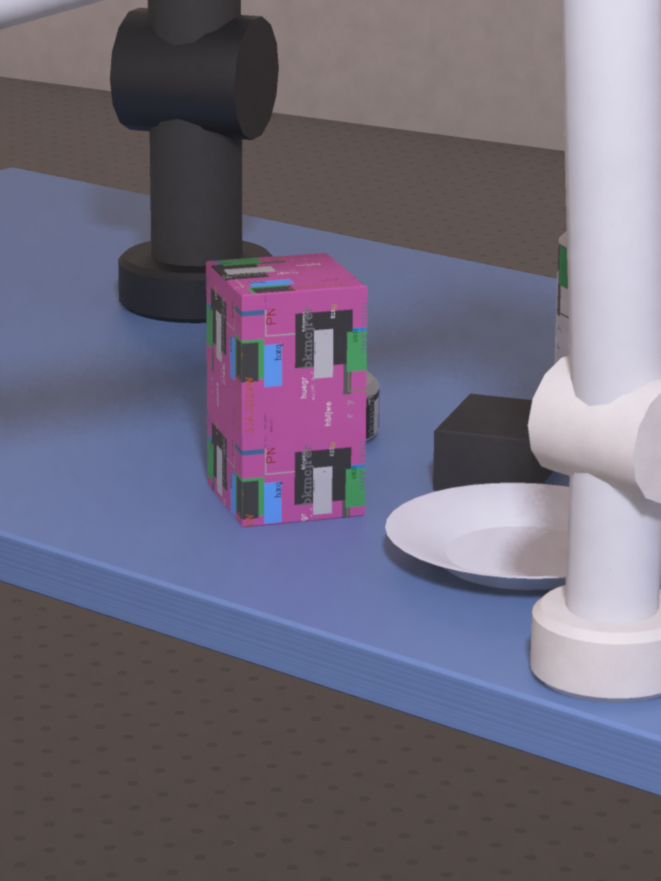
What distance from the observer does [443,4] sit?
5.498m

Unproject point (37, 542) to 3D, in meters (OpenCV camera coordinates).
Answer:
(-0.157, 0.055, 1.532)

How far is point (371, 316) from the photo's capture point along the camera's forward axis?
1.957 m

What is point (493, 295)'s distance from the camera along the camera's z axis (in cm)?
200.9

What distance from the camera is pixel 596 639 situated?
1323 millimetres

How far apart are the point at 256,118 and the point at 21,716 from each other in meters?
1.141

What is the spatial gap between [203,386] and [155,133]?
0.220 m

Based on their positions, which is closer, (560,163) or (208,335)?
(208,335)

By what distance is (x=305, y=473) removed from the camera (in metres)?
1.556

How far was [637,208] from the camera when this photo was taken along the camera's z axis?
1267 mm

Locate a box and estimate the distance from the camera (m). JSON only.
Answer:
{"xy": [485, 445], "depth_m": 1.596}

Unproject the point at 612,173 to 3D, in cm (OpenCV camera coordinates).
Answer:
(12.4, -11.7, 125.9)

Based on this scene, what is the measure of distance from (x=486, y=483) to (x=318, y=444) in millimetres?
108

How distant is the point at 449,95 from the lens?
5.545 metres

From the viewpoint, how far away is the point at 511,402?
1.653 metres

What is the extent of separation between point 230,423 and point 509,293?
1.632 ft

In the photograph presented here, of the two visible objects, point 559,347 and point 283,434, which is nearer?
point 283,434

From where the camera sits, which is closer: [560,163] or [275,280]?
[275,280]
